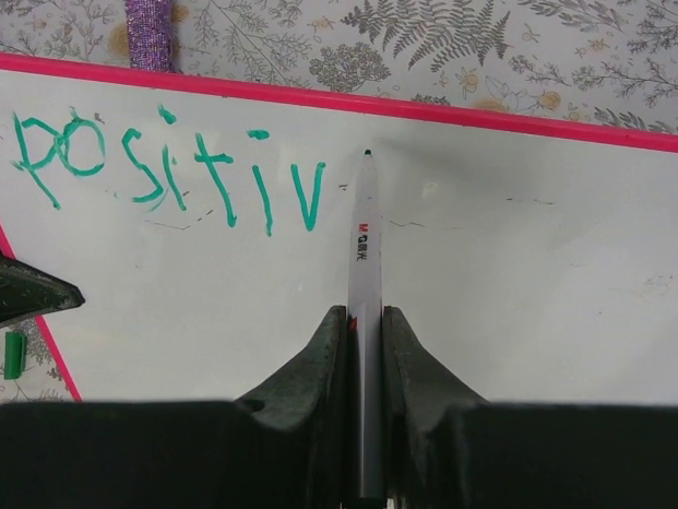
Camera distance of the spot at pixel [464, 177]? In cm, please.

19.8 centimeters

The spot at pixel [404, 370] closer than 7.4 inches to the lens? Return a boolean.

True

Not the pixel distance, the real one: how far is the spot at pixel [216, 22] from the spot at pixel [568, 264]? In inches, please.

16.1 inches

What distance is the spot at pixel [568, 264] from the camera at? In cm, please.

21.5 centimeters

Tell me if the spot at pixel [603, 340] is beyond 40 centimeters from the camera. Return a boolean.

False

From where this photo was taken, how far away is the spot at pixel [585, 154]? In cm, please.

18.3 centimeters

